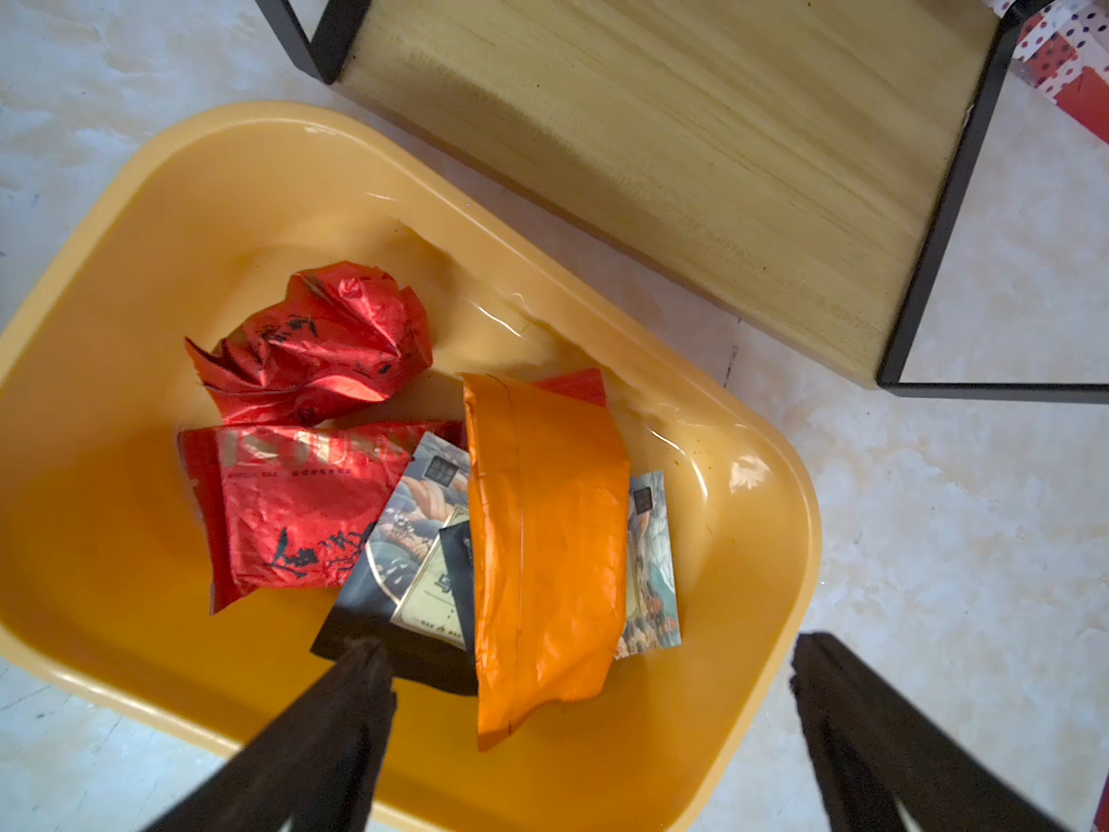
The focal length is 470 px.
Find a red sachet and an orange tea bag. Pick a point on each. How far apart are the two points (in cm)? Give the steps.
Red sachet: at (329, 351), depth ≈ 15.2 cm
Orange tea bag: at (546, 443), depth ≈ 16.4 cm
Offset across the image ≈ 7.6 cm
Depth offset = 16.4 − 15.2 = 1.2 cm
Distance = √(offset across the image² + depth offset²) = √(7.6² + 1.2²) = 7.7 cm
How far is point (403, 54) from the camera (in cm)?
18.9
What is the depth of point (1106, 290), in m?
0.292
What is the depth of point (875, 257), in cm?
24.1
